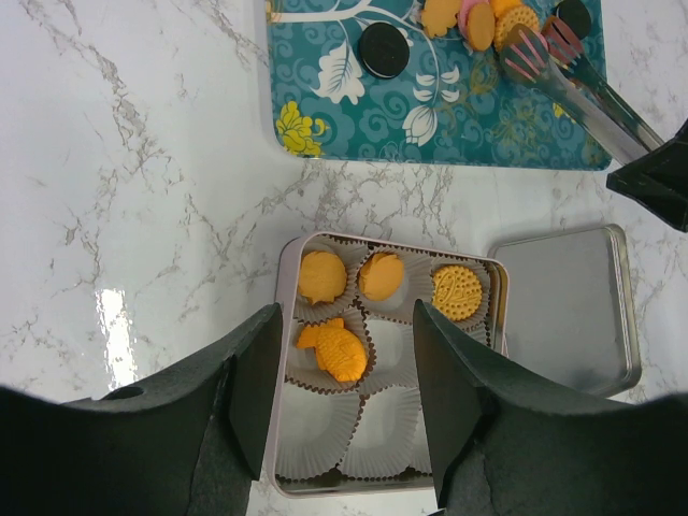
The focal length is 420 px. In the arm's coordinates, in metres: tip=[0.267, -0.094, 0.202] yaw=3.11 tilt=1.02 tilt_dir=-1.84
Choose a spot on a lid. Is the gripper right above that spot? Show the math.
Lid: pixel (572, 321)
Where the gripper would land: (261, 306)
Gap right in the image ≈ 0.332 m
Gap up in the image ≈ -0.021 m
Image right, in the arm's axes = (cos(yaw), sin(yaw)) = (cos(3.11), sin(3.11)) = (-1.000, 0.032)
Image up, in the arm's axes = (-sin(yaw), cos(yaw)) = (-0.032, -1.000)
Move = gap right × image right + gap up × image up = 0.332 × (-1.000, 0.032) + (-0.021) × (-0.032, -1.000) = (-0.331, 0.032) m
New position = tip + move = (0.267, -0.094) + (-0.331, 0.032) = (-0.064, -0.062) m
Length of the move = √((-0.331)² + 0.032²) = 0.333 m
Lined up (within 0.02 m)? 0.333 ≥ 0.02, so no
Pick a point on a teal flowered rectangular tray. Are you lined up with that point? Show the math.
Teal flowered rectangular tray: pixel (449, 110)
Where the gripper would land: (261, 306)
Gap right in the image ≈ 0.172 m
Gap up in the image ≈ 0.184 m
Image right, in the arm's axes = (cos(yaw), sin(yaw)) = (cos(3.11), sin(3.11)) = (-1.000, 0.032)
Image up, in the arm's axes = (-sin(yaw), cos(yaw)) = (-0.032, -1.000)
Move = gap right × image right + gap up × image up = 0.172 × (-1.000, 0.032) + 0.184 × (-0.032, -1.000) = (-0.178, -0.178) m
New position = tip + move = (0.267, -0.094) + (-0.178, -0.178) = (0.089, -0.272) m
Length of the move = √((-0.178)² + (-0.178)²) = 0.252 m
Lined up (within 0.02 m)? 0.252 ≥ 0.02, so no
